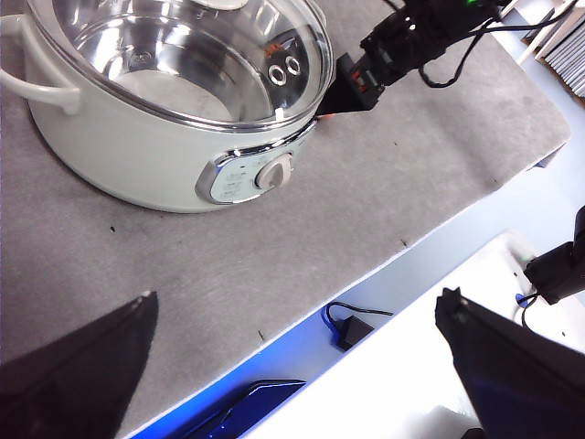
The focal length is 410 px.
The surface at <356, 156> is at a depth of 54.5 cm.
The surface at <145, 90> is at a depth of 43.9 cm.
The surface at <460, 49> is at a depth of 82.5 cm.
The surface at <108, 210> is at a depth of 36.6 cm.
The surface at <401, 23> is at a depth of 38.8 cm.
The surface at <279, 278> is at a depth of 40.9 cm.
